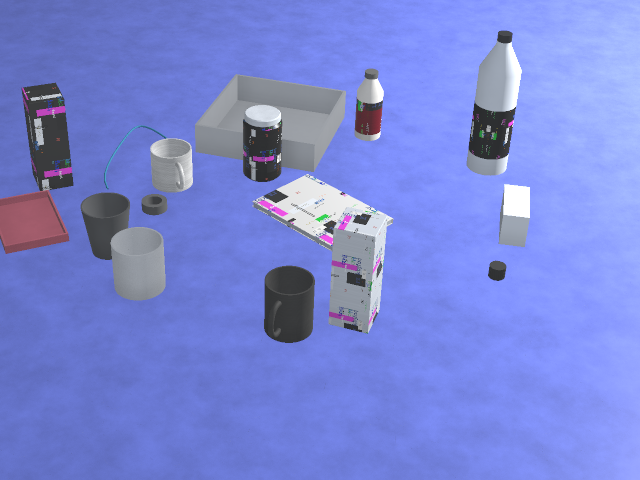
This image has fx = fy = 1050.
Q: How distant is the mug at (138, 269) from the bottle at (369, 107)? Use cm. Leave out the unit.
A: 75
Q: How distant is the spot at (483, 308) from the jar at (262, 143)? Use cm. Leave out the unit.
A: 59
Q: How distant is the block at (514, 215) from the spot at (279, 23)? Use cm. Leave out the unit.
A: 118
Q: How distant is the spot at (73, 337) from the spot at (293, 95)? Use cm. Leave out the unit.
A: 94
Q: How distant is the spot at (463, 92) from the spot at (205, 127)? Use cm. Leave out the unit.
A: 71
